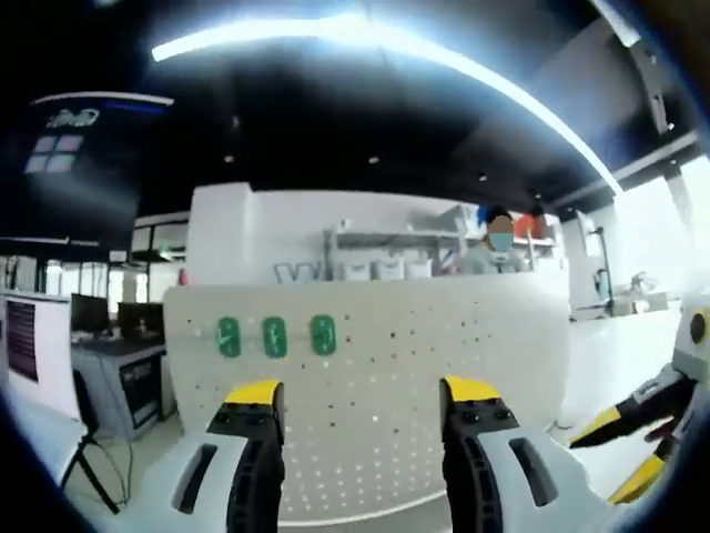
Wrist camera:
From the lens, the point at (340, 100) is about 5.6 ft away.
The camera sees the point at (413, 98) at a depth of 5.5 ft.
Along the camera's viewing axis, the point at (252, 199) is 8.5 ft out.
